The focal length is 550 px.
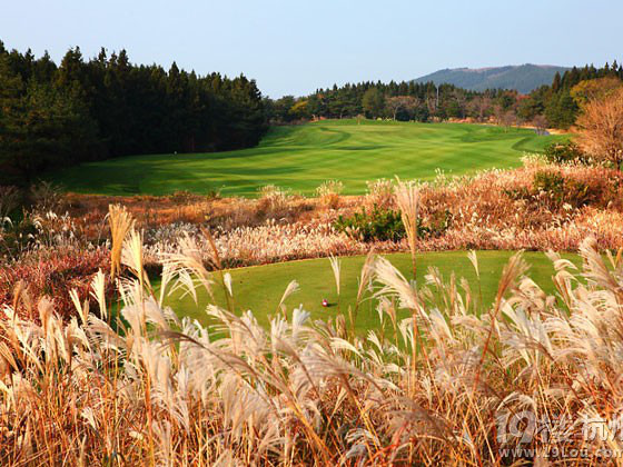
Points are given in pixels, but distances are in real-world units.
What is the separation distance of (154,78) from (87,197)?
1351 inches

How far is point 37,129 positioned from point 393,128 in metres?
49.7

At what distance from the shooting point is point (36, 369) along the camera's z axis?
311 cm

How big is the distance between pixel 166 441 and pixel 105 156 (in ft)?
153

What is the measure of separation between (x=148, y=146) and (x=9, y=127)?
26.5 m

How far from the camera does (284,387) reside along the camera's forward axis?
142 cm

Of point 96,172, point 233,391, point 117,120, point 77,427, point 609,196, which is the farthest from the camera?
point 117,120

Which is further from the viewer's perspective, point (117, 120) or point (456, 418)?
point (117, 120)

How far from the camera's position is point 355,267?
688cm

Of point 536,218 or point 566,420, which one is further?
point 536,218

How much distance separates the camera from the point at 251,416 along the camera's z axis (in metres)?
1.78

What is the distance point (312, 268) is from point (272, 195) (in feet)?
36.8

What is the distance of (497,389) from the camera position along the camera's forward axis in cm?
257

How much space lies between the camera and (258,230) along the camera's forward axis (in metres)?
12.6

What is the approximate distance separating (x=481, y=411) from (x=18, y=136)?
32260 millimetres

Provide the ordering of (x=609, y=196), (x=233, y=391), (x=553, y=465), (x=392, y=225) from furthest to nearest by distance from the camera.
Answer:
(x=609, y=196) → (x=392, y=225) → (x=553, y=465) → (x=233, y=391)

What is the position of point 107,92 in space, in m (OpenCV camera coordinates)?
(-17.46, -12.04, 46.40)

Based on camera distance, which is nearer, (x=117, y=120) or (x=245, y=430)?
(x=245, y=430)

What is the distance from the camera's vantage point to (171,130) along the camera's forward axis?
2120 inches

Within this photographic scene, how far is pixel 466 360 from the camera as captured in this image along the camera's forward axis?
5.26 feet

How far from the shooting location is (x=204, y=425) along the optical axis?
257 cm

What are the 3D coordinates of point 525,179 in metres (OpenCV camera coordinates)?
(5.92, -1.49, 15.32)

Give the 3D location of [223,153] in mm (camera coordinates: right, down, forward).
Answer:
(-7730, -6948, 47655)
